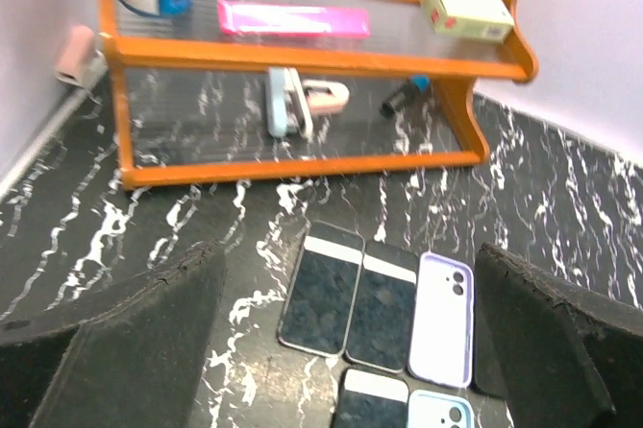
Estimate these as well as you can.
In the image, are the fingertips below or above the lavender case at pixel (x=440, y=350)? above
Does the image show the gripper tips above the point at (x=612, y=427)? yes
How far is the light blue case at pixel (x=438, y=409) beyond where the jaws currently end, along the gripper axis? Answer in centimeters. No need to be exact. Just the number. 3
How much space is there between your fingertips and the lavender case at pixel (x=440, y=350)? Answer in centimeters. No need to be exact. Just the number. 37
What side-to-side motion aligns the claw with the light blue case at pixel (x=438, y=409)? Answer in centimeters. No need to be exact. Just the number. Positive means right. 9
